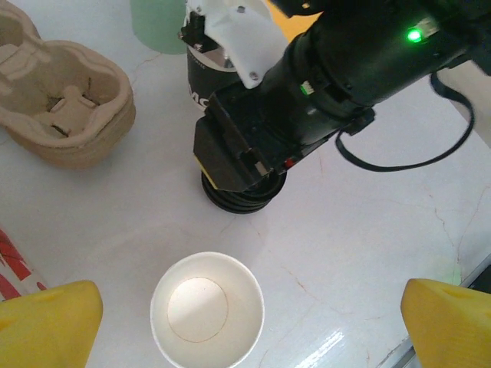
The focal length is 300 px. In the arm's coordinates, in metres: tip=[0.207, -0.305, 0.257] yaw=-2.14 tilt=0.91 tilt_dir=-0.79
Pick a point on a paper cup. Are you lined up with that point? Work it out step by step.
Paper cup: at (207, 318)
Spot straight below the gripper: (188, 313)
Error right in the image ≈ 0.020 m
Error up in the image ≈ -0.005 m
Image right, in the arm's axes = (cos(yaw), sin(yaw)) = (cos(-2.14), sin(-2.14)) = (-0.539, -0.842)
Image up, in the arm's axes = (-sin(yaw), cos(yaw)) = (0.842, -0.539)
Move = error right × image right + error up × image up = 0.020 × (-0.539, -0.842) + (-0.005) × (0.842, -0.539) = (-0.015, -0.014) m
New position = tip + move = (0.207, -0.305) + (-0.015, -0.014) = (0.192, -0.319) m
Distance to move = √((-0.015)² + (-0.014)²) = 0.021 m
Lined up (within 0.02 m)? 0.021 ≥ 0.02, so no
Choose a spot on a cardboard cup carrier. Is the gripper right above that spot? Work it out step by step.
Cardboard cup carrier: at (61, 115)
Spot straight below the gripper: (188, 313)
Error right in the image ≈ -0.145 m
Error up in the image ≈ 0.182 m
Image right, in the arm's axes = (cos(yaw), sin(yaw)) = (cos(-2.14), sin(-2.14)) = (-0.539, -0.842)
Image up, in the arm's axes = (-sin(yaw), cos(yaw)) = (0.842, -0.539)
Move = error right × image right + error up × image up = -0.145 × (-0.539, -0.842) + 0.182 × (0.842, -0.539) = (0.231, 0.024) m
New position = tip + move = (0.207, -0.305) + (0.231, 0.024) = (0.438, -0.281) m
Distance to move = √(0.231² + 0.024²) = 0.232 m
Lined up (within 0.02 m)? 0.232 ≥ 0.02, so no
